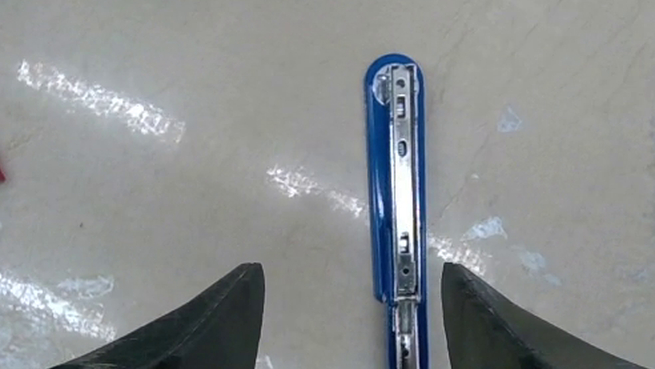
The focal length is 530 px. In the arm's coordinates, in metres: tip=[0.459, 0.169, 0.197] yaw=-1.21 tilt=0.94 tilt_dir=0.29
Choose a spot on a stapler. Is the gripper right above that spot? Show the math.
Stapler: pixel (398, 217)
Going straight down, the gripper lands at: (328, 259)
Offset right in the picture ~ 0.039 m
Offset up in the picture ~ 0.025 m
Picture right, in the arm's axes = (cos(yaw), sin(yaw)) = (cos(-1.21), sin(-1.21)) = (0.353, -0.936)
Picture up, in the arm's axes = (-sin(yaw), cos(yaw)) = (0.936, 0.353)
Move = offset right * picture right + offset up * picture up = 0.039 * (0.353, -0.936) + 0.025 * (0.936, 0.353) = (0.037, -0.028) m
New position = tip + move = (0.459, 0.169) + (0.037, -0.028) = (0.496, 0.141) m
Distance to move = sqrt(0.037**2 + (-0.028)**2) = 0.046 m
Lined up (within 0.02 m)? 0.046 >= 0.02, so no
